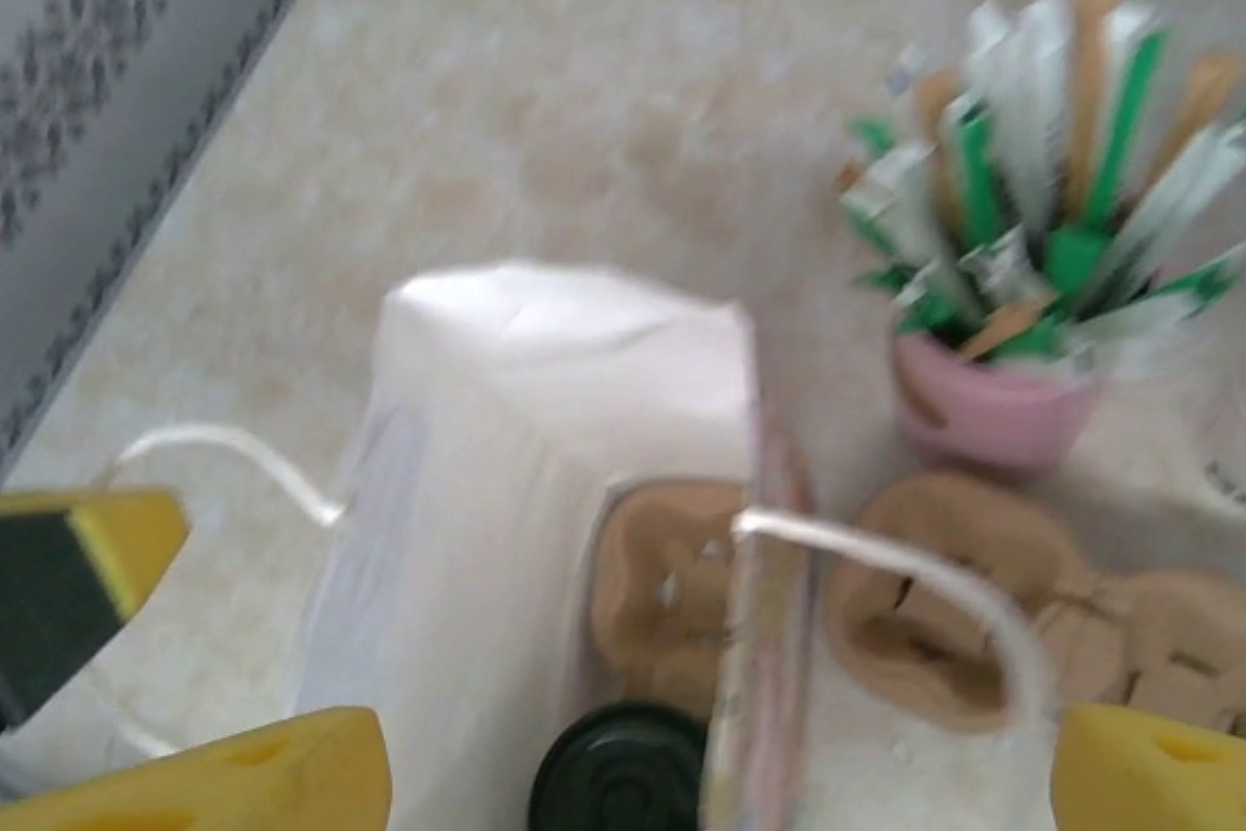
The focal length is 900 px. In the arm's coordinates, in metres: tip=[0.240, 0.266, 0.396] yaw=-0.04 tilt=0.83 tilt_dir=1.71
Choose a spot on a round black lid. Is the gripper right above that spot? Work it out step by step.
Round black lid: at (616, 788)
Spot straight below the gripper: (867, 753)
Error right in the picture ≈ -0.091 m
Error up in the picture ≈ -0.013 m
Picture right, in the arm's axes = (cos(yaw), sin(yaw)) = (cos(-0.04), sin(-0.04)) = (0.999, -0.040)
Picture up, in the arm's axes = (-sin(yaw), cos(yaw)) = (0.040, 0.999)
Move = error right * picture right + error up * picture up = -0.091 * (0.999, -0.040) + (-0.013) * (0.040, 0.999) = (-0.091, -0.009) m
Target = tip + move = (0.240, 0.266) + (-0.091, -0.009) = (0.149, 0.257) m
Length of the move = sqrt((-0.091)^2 + (-0.009)^2) = 0.091 m
Lined up (within 0.02 m)? 0.091 >= 0.02, so no
